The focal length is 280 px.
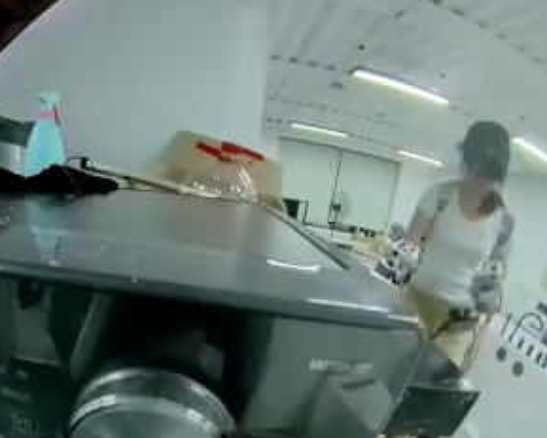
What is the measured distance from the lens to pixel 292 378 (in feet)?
0.325

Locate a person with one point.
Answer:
(462,239)

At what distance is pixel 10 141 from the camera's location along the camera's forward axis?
79.5 cm

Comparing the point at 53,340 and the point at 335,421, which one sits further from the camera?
the point at 335,421

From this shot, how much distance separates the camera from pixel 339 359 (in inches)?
4.07

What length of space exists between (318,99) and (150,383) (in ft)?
18.326

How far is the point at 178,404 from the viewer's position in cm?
7.5

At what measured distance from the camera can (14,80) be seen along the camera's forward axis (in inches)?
45.31

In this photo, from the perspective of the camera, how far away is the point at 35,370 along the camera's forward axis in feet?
0.235

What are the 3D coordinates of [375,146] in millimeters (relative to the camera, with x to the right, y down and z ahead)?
(2257, -1573, 6804)

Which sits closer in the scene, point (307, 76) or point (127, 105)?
point (127, 105)

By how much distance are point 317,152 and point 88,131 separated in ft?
19.617

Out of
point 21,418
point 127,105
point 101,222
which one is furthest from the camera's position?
point 127,105

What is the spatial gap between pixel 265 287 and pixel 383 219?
7821mm

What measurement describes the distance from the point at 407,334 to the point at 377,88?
483.5 cm

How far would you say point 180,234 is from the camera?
148 millimetres

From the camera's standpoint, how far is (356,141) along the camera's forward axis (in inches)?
262.66

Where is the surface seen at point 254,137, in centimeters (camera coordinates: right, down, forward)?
(-11.7, -58.9, 217.9)
